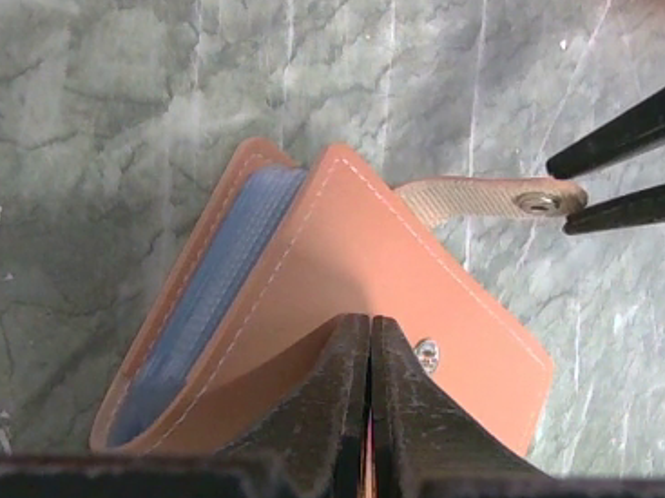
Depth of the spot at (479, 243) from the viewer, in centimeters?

The camera is 22.2 cm from the spot at (479, 243).

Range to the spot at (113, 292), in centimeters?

It's about 14.2 cm away.

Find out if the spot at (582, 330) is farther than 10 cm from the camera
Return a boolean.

true

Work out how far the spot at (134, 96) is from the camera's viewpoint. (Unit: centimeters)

Maybe 14.1 cm.

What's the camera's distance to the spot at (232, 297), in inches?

About 5.3 in from the camera.

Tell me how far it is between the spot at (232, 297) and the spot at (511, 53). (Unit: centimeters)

roughly 14.1 cm

